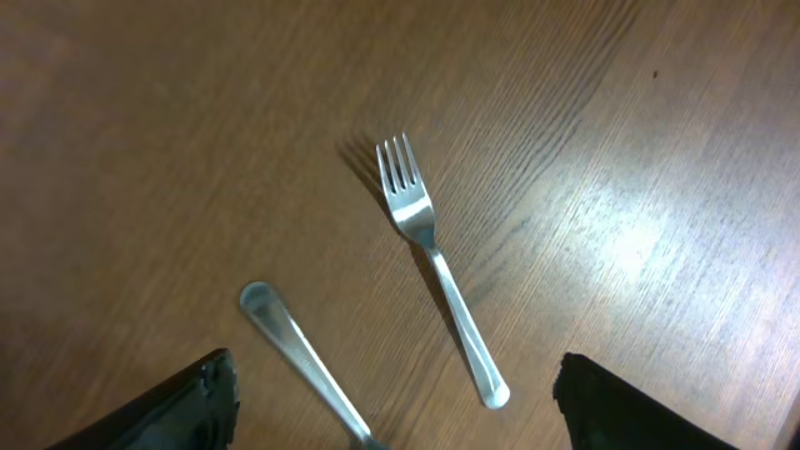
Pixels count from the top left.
the fork at (406, 195) lateral displacement - right by 0.5 centimetres
the fork at (406, 195) distance along gripper axis - 16.1 centimetres
